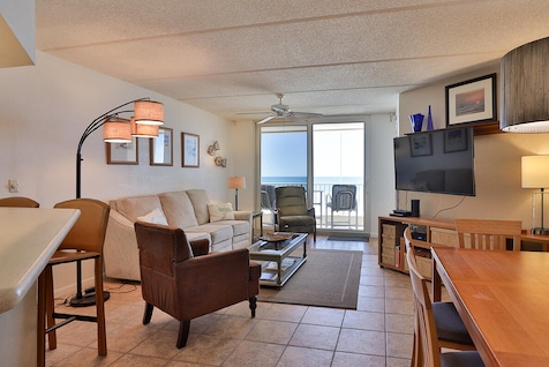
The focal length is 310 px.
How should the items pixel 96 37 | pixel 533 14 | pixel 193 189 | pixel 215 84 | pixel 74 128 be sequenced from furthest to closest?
1. pixel 193 189
2. pixel 215 84
3. pixel 74 128
4. pixel 96 37
5. pixel 533 14

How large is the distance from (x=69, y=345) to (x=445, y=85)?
459cm

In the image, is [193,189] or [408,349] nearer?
[408,349]

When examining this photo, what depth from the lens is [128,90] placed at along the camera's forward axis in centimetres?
429

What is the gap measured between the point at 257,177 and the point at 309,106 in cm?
206

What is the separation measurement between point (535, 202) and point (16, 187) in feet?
16.6

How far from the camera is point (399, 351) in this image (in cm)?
213

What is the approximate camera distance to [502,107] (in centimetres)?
134

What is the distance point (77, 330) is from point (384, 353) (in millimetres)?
2402

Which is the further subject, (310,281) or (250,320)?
(310,281)

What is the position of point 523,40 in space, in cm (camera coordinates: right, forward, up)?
(226, 258, 129)

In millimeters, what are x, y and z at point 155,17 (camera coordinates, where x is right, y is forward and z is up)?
(-899, 2459, 1271)

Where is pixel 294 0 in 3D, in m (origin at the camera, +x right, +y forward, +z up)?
(0.15, 2.14, 1.28)

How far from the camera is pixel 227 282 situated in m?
2.53

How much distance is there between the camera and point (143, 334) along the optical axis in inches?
101

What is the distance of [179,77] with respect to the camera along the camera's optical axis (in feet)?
13.1

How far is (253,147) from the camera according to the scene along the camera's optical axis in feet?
22.6

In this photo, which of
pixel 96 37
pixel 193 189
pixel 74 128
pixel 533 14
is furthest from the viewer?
pixel 193 189

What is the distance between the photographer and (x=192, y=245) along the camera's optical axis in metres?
2.54

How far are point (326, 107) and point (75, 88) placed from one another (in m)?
3.69

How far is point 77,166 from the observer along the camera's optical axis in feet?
10.7

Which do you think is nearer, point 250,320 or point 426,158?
point 250,320

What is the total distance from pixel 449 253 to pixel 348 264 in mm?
2457
